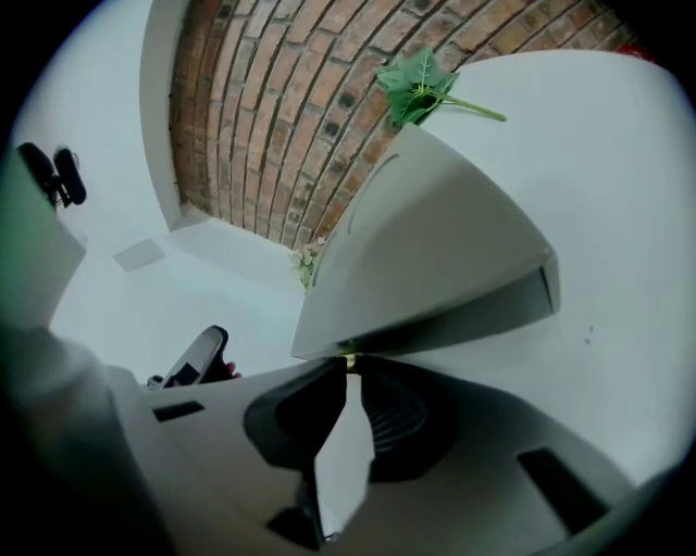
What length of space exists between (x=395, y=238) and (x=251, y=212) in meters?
0.670

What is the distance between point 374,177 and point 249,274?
0.632 m

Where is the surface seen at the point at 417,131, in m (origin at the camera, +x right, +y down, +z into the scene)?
(0.050, -0.113, 0.098)

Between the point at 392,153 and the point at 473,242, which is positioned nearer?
the point at 473,242

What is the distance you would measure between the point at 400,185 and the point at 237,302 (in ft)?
2.222

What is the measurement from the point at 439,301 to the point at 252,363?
694 millimetres

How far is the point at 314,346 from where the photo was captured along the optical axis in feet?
0.410

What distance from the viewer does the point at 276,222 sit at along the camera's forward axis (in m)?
0.589

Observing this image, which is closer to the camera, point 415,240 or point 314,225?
point 415,240

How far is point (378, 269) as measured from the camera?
92 millimetres

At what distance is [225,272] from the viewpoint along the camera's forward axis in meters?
0.553

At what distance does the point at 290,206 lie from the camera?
0.528 m

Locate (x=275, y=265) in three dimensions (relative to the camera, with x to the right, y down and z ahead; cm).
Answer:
(-33.0, -5.1, 66.4)

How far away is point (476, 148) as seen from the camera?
0.325 ft

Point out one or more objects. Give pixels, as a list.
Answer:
- gold knob [349,351]
- drawer [480,308]

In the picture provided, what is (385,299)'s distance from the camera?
3.06 inches

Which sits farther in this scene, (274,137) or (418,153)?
(274,137)

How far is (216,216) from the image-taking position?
586mm
